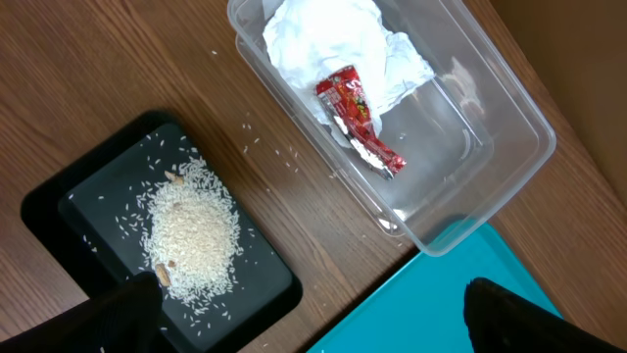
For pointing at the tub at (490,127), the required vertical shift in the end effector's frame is down.
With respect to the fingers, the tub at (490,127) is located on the right.
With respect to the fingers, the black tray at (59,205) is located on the left.
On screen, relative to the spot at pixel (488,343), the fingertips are higher.
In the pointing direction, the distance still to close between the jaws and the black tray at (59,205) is 9.3 in.
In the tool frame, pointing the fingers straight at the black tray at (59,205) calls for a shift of 11.5 in to the left and 4.5 in down.
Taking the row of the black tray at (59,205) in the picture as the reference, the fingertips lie below it.
